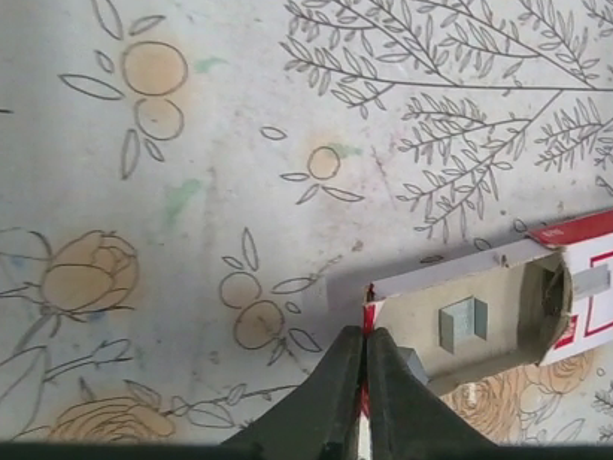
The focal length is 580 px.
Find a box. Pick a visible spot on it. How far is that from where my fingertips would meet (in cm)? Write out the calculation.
Where the fingertips would meet: pixel (361, 342), depth ≈ 14.9 cm
Box: pixel (546, 297), depth ≈ 17.9 cm
Forward = object depth − fingertip depth = 17.9 − 14.9 = 3.0 cm
Right of the fingertips ≈ 5.6 cm
Down from the fingertips ≈ -1.0 cm
Total distance = √(forward² + right² + down²) = √(3.0² + 5.6² + (-1.0)²) = 6.4 cm
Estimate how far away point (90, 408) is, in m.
0.122
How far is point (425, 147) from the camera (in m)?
0.156
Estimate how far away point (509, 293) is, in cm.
17.8
